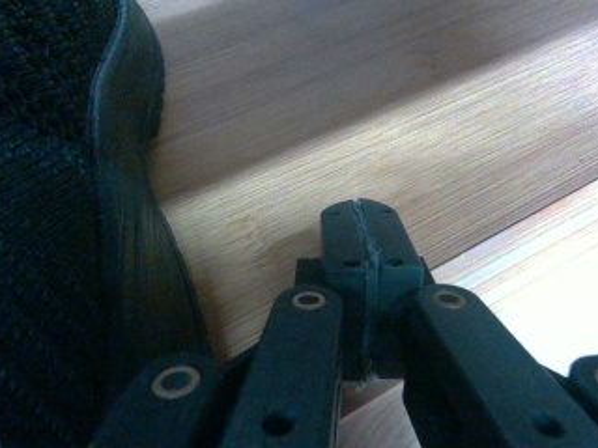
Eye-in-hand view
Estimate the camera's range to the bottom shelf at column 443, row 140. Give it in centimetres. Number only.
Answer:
13.4
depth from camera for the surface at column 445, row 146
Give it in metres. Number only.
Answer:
0.133
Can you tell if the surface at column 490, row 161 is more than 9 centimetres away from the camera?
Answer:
yep
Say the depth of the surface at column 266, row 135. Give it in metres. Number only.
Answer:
0.143
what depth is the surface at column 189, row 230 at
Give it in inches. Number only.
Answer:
4.9
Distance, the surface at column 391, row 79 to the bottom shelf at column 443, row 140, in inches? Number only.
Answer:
1.3
